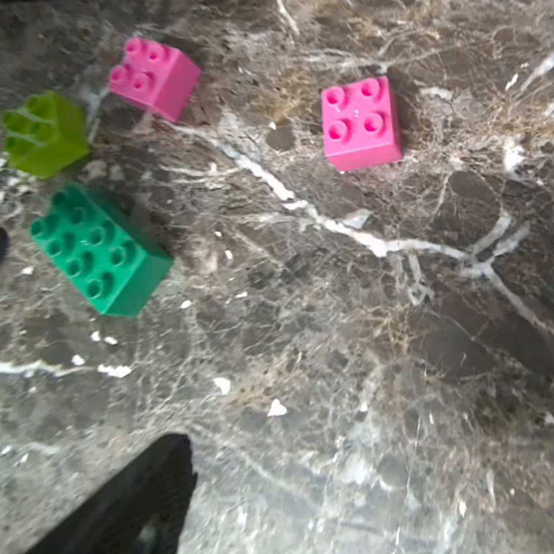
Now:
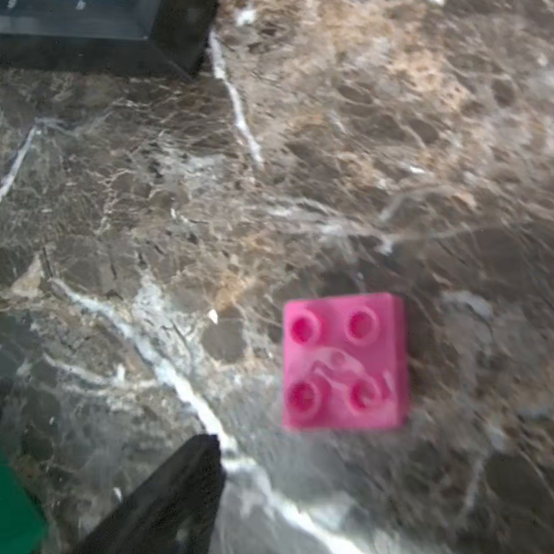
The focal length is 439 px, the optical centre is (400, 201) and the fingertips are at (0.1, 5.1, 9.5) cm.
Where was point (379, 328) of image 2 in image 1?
[380, 89]
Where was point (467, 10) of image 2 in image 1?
out of view
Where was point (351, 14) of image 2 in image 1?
out of view
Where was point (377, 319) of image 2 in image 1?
[379, 85]
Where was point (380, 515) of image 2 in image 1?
[387, 217]
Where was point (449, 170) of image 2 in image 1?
[422, 19]
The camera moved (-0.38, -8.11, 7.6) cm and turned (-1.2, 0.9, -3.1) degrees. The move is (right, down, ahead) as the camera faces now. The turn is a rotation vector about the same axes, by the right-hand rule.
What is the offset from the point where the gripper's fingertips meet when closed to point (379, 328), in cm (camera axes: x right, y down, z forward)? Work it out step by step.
Same point in image 1: (380, 89)
Lens distortion: small, but non-square pixels can throw off triangulation
Estimated depth ≈ 11.6 cm
Right of the camera ≈ -0.6 cm
Down from the camera ≈ 3.1 cm
From the fingertips = (right, down, depth) − fingertips = (-0.6, 3.1, 11.6) − (0.1, 5.1, 9.5) = (-0.7, -2.0, 2.1) cm
Between the fingers? no
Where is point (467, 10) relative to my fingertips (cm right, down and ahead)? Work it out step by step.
Same point in image 1: out of view, so can't triangulate
Estimated depth ≈ 16.1 cm
Right of the camera ≈ 2.5 cm
Down from the camera ≈ -6.6 cm
From the fingertips = (right, down, depth) − fingertips = (2.5, -6.6, 16.1) − (0.1, 5.1, 9.5) = (2.4, -11.7, 6.6) cm
Between the fingers? no
